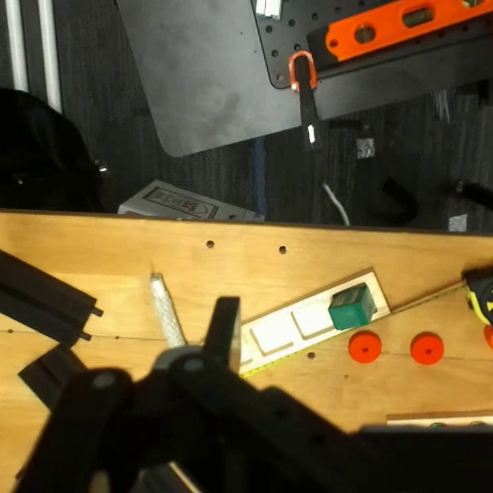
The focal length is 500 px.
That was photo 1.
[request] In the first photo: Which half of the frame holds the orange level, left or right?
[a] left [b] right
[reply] b
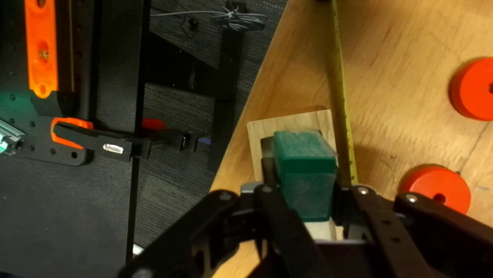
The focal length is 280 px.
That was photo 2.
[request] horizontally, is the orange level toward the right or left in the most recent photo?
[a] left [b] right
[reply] a
